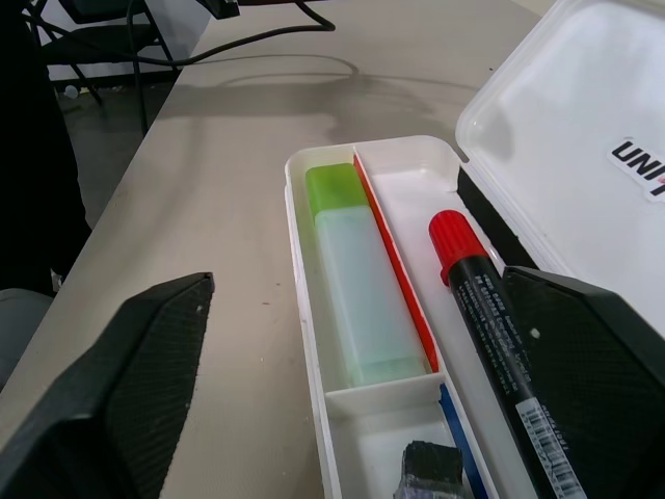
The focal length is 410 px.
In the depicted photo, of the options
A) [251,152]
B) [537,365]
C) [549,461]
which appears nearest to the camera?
[537,365]

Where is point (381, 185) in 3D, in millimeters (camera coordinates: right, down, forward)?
(30, -34, 221)

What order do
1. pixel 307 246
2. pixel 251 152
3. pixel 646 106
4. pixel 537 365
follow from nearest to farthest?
pixel 537 365, pixel 646 106, pixel 307 246, pixel 251 152

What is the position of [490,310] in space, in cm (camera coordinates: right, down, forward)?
(5.9, 2.2, 14.6)

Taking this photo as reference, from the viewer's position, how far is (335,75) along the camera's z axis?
0.340 m

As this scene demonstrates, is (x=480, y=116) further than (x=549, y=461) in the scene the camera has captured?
Yes

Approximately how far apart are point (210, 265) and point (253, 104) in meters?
0.168

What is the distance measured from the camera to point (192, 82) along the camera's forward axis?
352 millimetres

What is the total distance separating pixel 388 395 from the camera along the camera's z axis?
5.21 inches

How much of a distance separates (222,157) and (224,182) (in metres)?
0.028

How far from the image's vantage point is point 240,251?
200mm

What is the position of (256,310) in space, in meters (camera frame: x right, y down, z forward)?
(-0.030, 0.026, 0.175)

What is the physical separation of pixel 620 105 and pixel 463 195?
0.233 ft

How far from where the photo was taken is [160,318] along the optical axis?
70 mm

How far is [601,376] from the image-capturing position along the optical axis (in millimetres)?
68

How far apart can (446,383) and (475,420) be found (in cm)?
1.8

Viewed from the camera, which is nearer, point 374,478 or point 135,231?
point 374,478

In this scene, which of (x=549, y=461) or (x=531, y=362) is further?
(x=549, y=461)

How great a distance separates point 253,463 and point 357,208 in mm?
115

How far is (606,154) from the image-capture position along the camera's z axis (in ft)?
0.491

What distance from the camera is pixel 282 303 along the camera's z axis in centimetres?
17.8

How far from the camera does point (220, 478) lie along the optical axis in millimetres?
127

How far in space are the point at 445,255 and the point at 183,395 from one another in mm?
124
